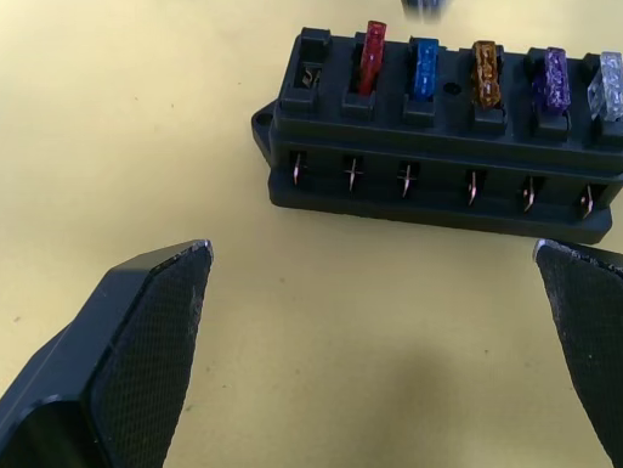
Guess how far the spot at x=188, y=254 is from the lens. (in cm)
8.9
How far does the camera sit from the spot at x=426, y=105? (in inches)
4.7
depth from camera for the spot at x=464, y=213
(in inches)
5.2
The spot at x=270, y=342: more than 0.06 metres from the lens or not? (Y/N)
Y
